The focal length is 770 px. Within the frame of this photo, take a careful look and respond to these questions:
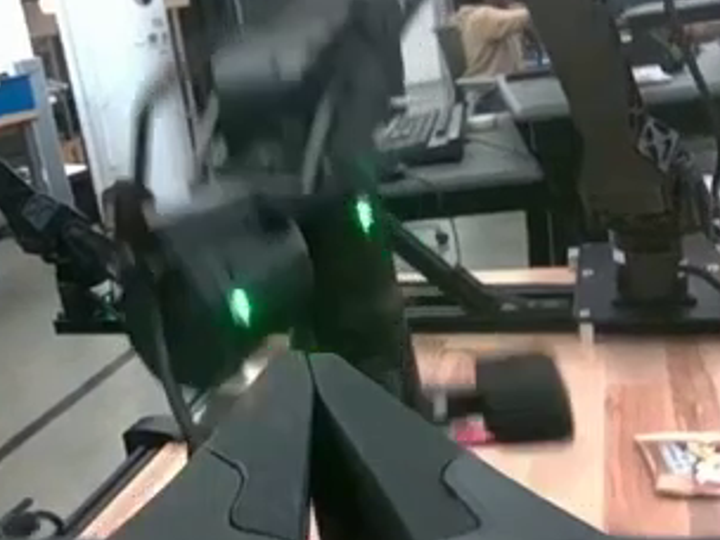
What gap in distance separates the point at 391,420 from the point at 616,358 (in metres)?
0.611

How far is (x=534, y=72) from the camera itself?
144.9 centimetres

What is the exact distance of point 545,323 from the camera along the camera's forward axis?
0.722 meters

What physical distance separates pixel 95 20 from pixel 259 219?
4242 millimetres

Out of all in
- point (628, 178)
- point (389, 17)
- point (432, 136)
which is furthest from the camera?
point (432, 136)

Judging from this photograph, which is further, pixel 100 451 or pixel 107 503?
pixel 100 451

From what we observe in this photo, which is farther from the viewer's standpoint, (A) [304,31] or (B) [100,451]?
(B) [100,451]

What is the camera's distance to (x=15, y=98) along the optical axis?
372.2 cm

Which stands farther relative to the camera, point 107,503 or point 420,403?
point 107,503

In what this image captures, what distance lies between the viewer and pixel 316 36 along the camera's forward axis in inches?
12.93

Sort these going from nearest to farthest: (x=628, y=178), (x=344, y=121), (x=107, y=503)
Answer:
(x=344, y=121) → (x=107, y=503) → (x=628, y=178)

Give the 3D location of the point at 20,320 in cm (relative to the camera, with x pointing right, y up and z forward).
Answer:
(-170.0, -25.8, 364.7)

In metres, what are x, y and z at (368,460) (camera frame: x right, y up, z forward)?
(0.000, -0.018, 0.076)

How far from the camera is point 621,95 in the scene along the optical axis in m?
0.592

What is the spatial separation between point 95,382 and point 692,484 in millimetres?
2655

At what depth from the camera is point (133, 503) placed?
52.7 cm

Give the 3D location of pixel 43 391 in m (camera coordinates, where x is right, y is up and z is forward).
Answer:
(-1.201, -0.467, 2.790)

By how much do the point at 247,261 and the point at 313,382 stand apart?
0.703 feet

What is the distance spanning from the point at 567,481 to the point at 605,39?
0.974 feet

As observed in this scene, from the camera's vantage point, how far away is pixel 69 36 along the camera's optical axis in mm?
4016

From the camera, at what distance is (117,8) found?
4.133 metres

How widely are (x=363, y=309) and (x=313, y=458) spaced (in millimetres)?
262

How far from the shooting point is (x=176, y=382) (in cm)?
30.8
